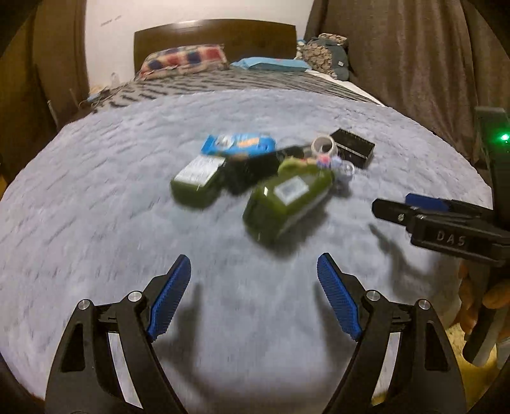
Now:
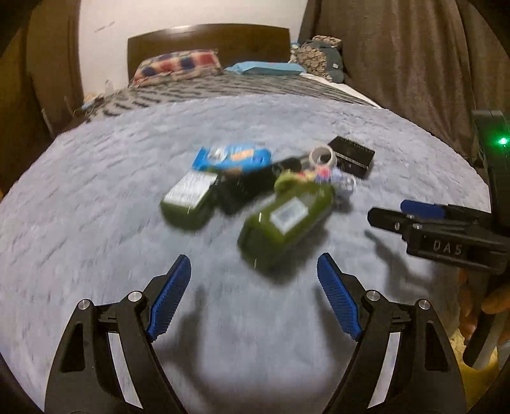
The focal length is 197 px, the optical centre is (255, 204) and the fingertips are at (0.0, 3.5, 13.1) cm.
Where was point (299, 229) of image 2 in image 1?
[300, 204]
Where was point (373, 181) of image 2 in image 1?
[372, 172]
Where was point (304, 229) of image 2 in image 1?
[305, 206]
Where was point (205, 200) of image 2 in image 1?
[213, 181]
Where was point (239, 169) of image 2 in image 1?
[245, 155]
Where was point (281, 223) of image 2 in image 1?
[284, 196]
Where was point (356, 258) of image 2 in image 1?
[355, 238]
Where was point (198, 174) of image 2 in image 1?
[207, 158]
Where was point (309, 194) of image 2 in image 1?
[310, 174]
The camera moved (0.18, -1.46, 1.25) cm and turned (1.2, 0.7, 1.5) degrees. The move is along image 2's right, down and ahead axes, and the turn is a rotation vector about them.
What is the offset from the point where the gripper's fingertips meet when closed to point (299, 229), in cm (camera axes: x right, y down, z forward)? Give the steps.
Same point in image 1: (300, 204)
Lens distortion: small
Corrected for the turn = (300, 204) rotated by (-1.2, -0.7, -1.5) degrees = (298, 207)
Parallax in y = 207 − 229 = -22 px
Pixels from centre = 207 − 204 = 3 px
Depth = (focal length × move down − pixels from centre × move ahead) ÷ parallax = (197 × (-1.46) − 3 × 1.25) ÷ (-22) = (-287.62 − 3.75) ÷ (-22) = -291.37 ÷ (-22) = 13.2 cm
Right of the camera = (x − centre x) × depth ÷ focal length = (299 − 255) × 13.2 ÷ 197 = 2.9 cm
Down from the camera = (y − centre y) × depth ÷ focal length = (229 − 204) × 13.2 ÷ 197 = 1.7 cm
Offset = (right, down, depth) − fingertips = (2.9, 1.7, 13.2) − (0.0, 3.5, 13.1) = (2.9, -1.8, 0.1) cm
Between the fingers? maybe
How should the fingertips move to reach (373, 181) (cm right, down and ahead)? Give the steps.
Same point in image 1: (372, 172)
Lens distortion: too large to triangulate
Depth ≈ 23.4 cm
Right of the camera ≈ 16.3 cm
Down from the camera ≈ -3.2 cm
Offset = (right, down, depth) − fingertips = (16.3, -3.2, 23.4) − (0.0, 3.5, 13.1) = (16.3, -6.7, 10.3) cm
Between the fingers? no
